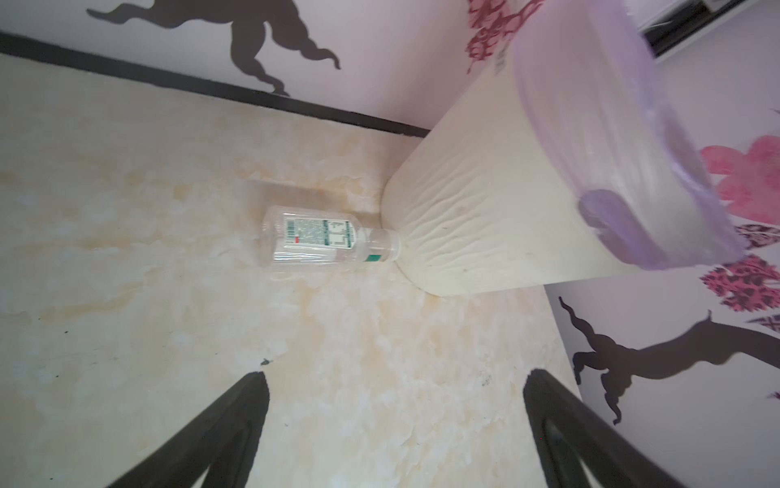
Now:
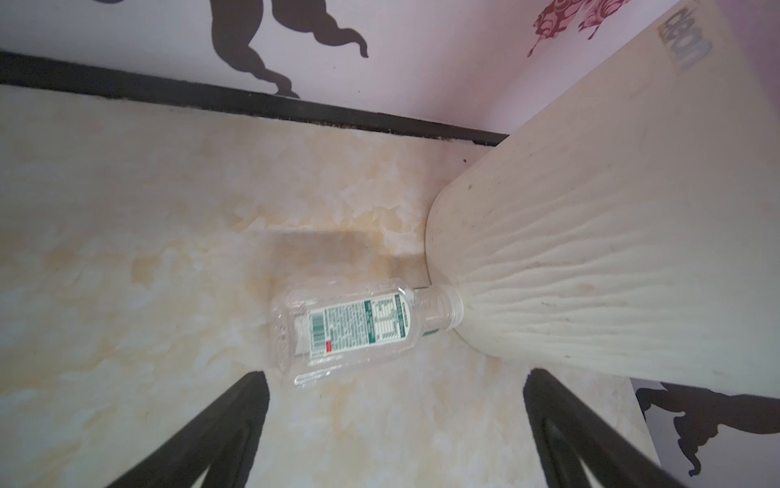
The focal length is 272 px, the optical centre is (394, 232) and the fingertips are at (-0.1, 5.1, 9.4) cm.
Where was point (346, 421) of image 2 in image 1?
[310, 311]
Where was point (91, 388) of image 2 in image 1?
[149, 254]
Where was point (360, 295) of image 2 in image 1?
[321, 216]
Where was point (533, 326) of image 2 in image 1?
[441, 248]
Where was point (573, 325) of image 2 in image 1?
[459, 239]
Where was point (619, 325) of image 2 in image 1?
[479, 232]
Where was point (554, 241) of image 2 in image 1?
[444, 182]
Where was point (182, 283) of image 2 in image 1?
[204, 204]
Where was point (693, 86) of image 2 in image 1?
[497, 84]
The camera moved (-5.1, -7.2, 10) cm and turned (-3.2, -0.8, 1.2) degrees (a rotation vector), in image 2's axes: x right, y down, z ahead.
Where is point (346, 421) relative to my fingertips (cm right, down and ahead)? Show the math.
Match in image 1: (310, 311)
Lens distortion: small
Corrected for the turn = (310, 311) rotated by (3.2, 0.8, -1.2) degrees = (317, 296)
Disparity in y = 296 - 421 = -125 px
Pixels from centre = 296 - 232 = 64 px
Depth = (focal length * move down - pixels from centre * move ahead) / disparity = (272 * (-7.2) - 64 * 10) / (-125) = (-1958.4 - 640) / (-125) = -2598.4 / (-125) = 20.8 cm
Right of the camera ~ -3.7 cm
Down from the camera ~ 13.6 cm
From the fingertips = (right, down, depth) - fingertips = (-3.7, 13.6, 20.8) - (-0.1, 5.1, 9.4) = (-3.6, 8.5, 11.4) cm
Would closing now pinch that exact spot? no
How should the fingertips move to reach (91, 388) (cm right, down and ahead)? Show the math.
Match in image 1: (149, 254)
Lens distortion: small
Corrected for the turn = (149, 254) rotated by (3.2, 0.8, -1.2) degrees = (157, 244)
Disparity in y = 244 - 388 = -144 px
Pixels from centre = 244 - 232 = 12 px
Depth = (focal length * move down - pixels from centre * move ahead) / disparity = (272 * (-7.2) - 12 * 10) / (-144) = (-1958.4 - 120) / (-144) = -2078.4 / (-144) = 14.4 cm
Right of the camera ~ -16.1 cm
Down from the camera ~ 7.8 cm
From the fingertips = (right, down, depth) - fingertips = (-16.1, 7.8, 14.4) - (-0.1, 5.1, 9.4) = (-16.0, 2.7, 5.0) cm
Would closing now pinch that exact spot? no
